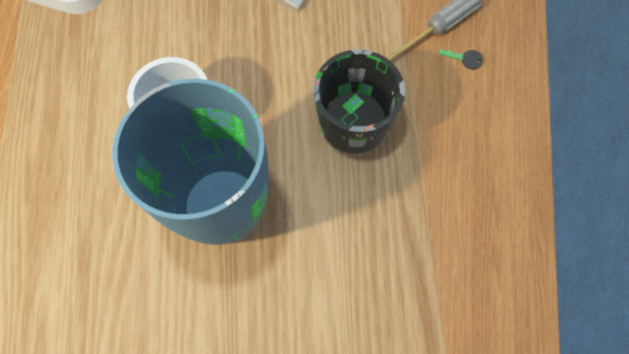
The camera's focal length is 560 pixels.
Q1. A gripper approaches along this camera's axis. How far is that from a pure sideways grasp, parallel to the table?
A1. Approximately 71 degrees.

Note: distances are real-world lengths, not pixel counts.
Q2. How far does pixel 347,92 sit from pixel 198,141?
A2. Approximately 5.8 inches.

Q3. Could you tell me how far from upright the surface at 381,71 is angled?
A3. Approximately 4 degrees.

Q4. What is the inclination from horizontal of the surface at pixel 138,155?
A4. Approximately 88 degrees.

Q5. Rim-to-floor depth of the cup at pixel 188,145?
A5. Approximately 5.3 inches.

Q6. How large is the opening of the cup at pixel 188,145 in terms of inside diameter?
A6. Approximately 3.5 inches.

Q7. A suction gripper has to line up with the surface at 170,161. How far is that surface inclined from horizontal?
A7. Approximately 83 degrees.

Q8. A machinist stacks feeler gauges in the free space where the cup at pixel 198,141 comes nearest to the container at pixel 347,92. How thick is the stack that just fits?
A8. Approximately 2.3 inches.

